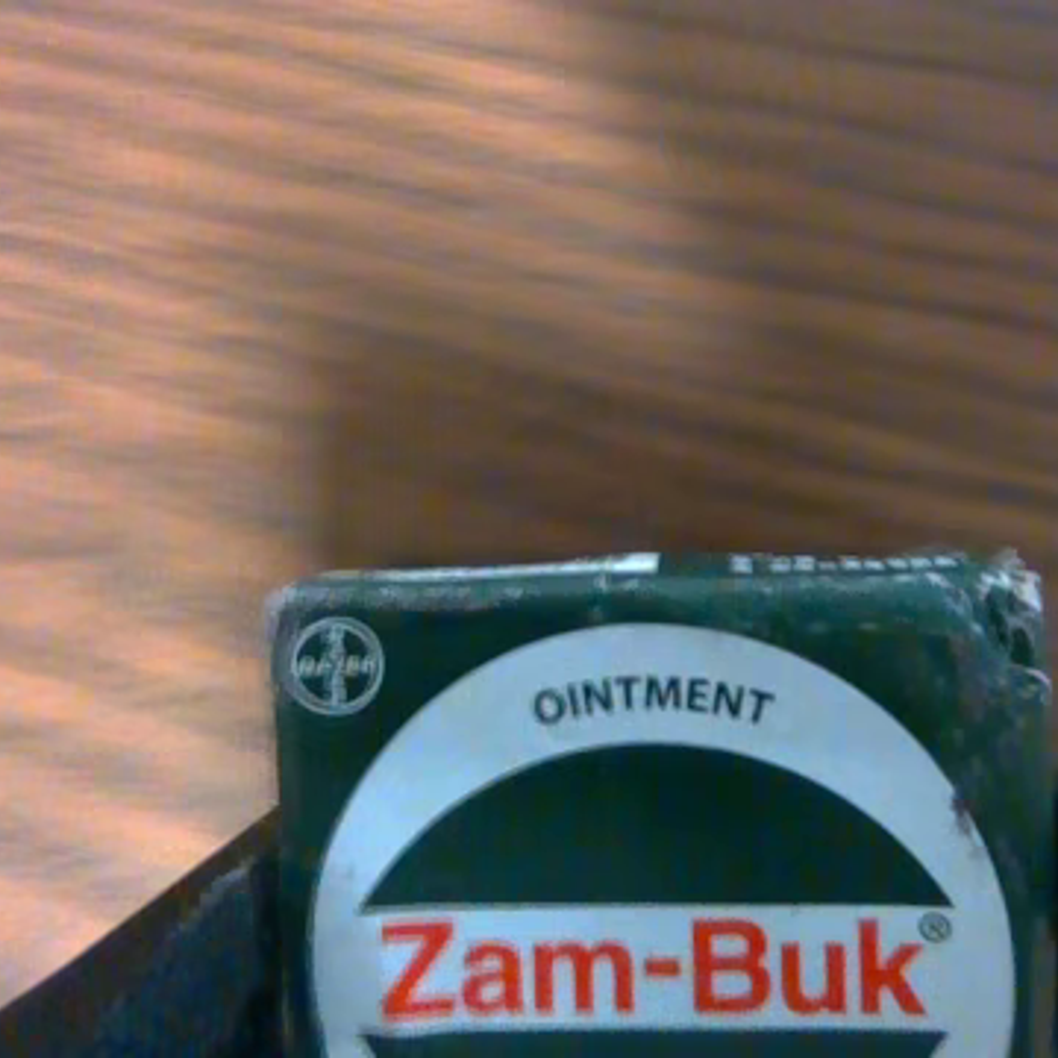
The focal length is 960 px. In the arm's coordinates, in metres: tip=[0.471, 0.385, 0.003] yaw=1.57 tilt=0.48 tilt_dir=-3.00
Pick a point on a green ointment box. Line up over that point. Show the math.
Green ointment box: at (662, 733)
Where the gripper would land: (647, 874)
Gap right in the image ≈ 0.003 m
Gap up in the image ≈ 0.018 m
Image right, in the arm's axes = (cos(yaw), sin(yaw)) = (cos(1.57), sin(1.57)) = (0.001, 1.000)
Image up, in the arm's axes = (-sin(yaw), cos(yaw)) = (-1.000, 0.001)
Move = gap right · image right + gap up · image up = 0.003 · (0.001, 1.000) + 0.018 · (-1.000, 0.001) = (-0.018, 0.003) m
Goal = tip + move = (0.471, 0.385) + (-0.018, 0.003) = (0.453, 0.388) m
Length of the move = √((-0.018)² + 0.003²) = 0.018 m
Lined up already (within 0.02 m)? 0.018 < 0.02, so yes
